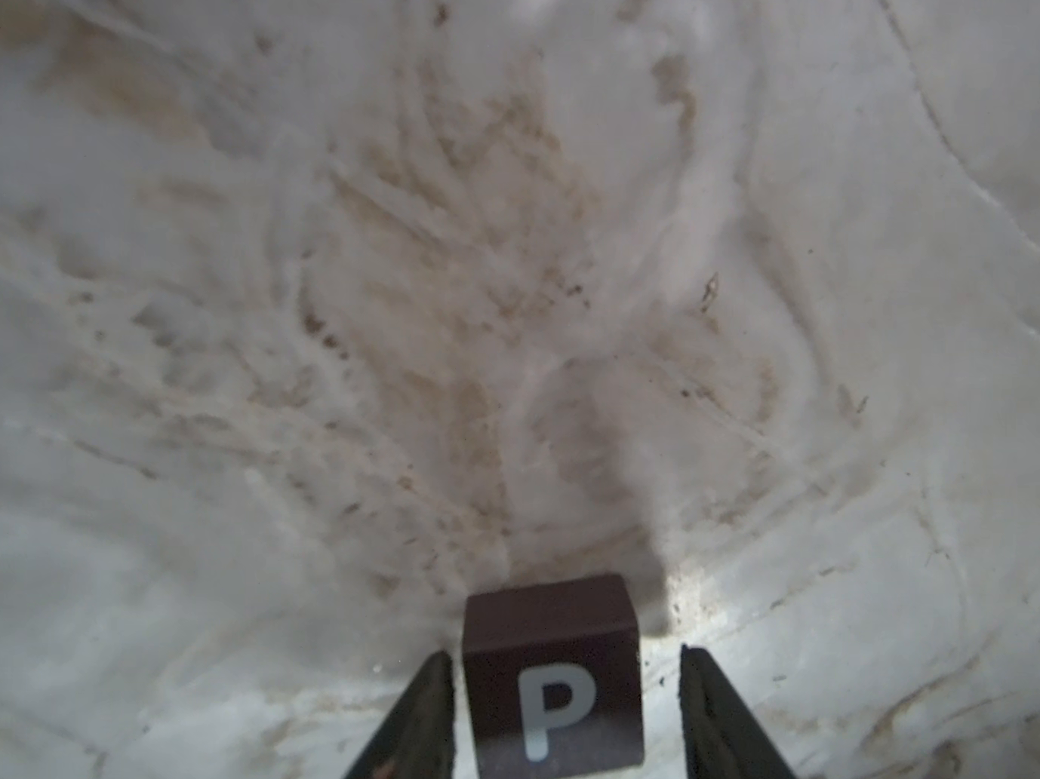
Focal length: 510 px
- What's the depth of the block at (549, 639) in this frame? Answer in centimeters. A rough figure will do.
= 8
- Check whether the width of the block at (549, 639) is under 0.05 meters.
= yes
